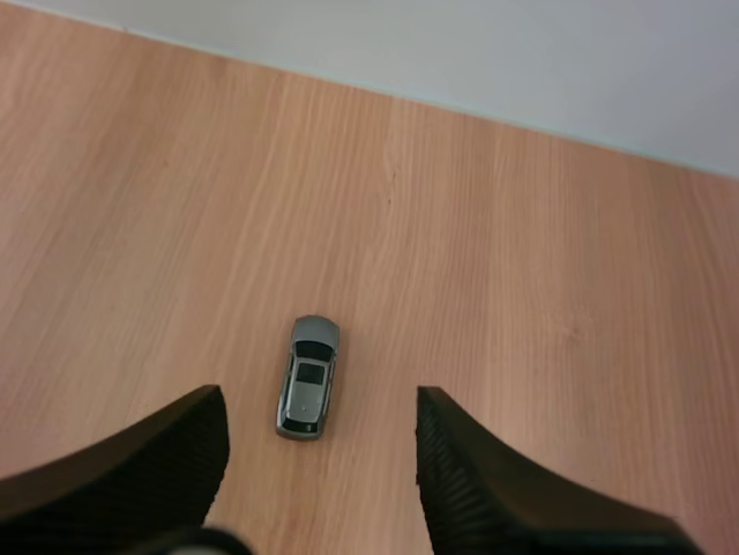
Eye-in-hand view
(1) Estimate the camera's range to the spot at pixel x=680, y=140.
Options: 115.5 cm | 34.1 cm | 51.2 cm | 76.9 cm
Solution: 34.1 cm
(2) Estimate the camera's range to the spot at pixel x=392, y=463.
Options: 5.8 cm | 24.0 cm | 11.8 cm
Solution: 24.0 cm
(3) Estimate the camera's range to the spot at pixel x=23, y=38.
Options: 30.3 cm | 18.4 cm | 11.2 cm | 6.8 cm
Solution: 30.3 cm
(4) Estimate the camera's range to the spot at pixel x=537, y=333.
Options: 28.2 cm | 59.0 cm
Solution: 28.2 cm
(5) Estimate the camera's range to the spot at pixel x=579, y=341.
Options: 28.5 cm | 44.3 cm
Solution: 28.5 cm
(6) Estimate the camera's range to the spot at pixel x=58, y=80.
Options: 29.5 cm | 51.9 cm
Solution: 29.5 cm
